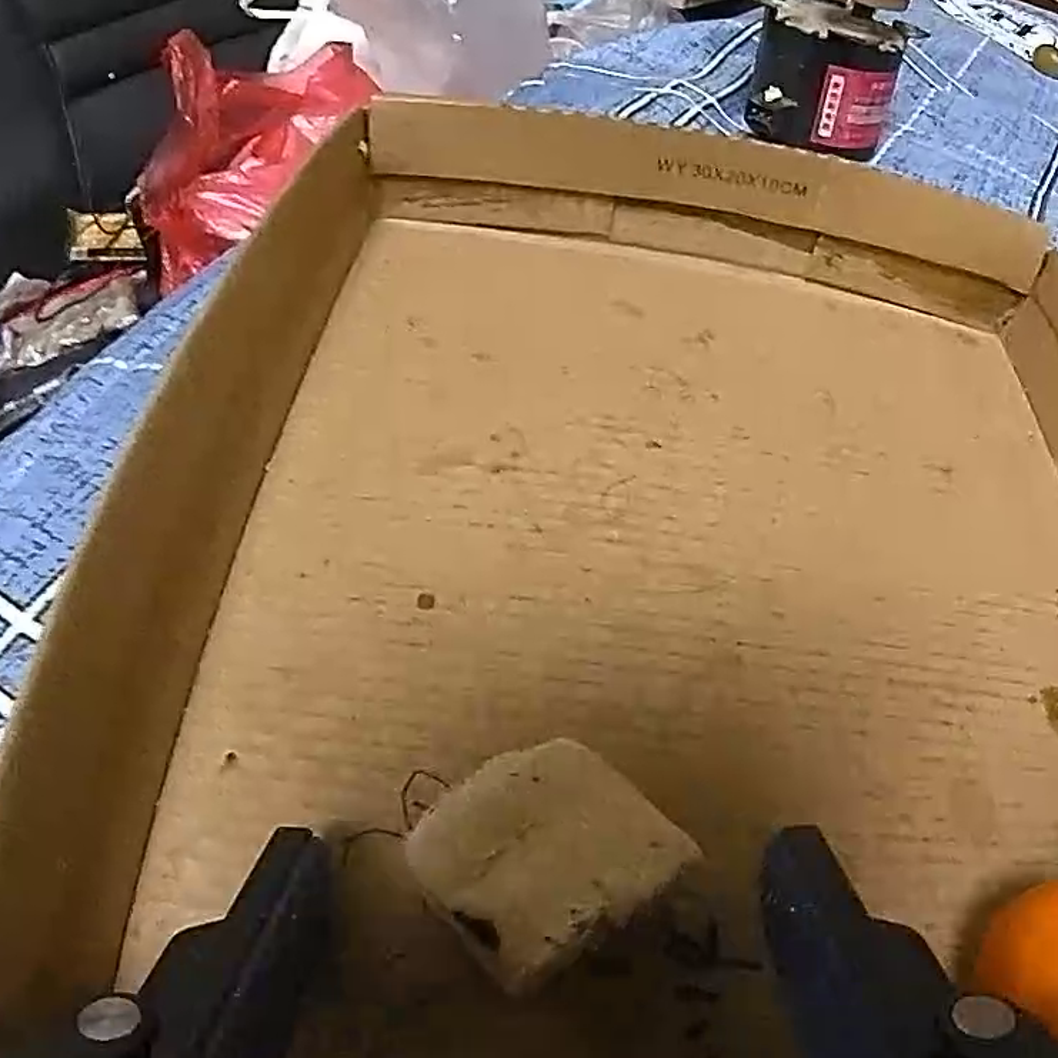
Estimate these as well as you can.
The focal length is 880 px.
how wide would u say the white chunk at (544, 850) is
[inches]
About 1.1 inches across.

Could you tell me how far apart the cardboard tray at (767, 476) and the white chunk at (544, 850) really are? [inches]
Just about 4.4 inches.

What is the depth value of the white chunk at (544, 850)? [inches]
That's 4.1 inches.

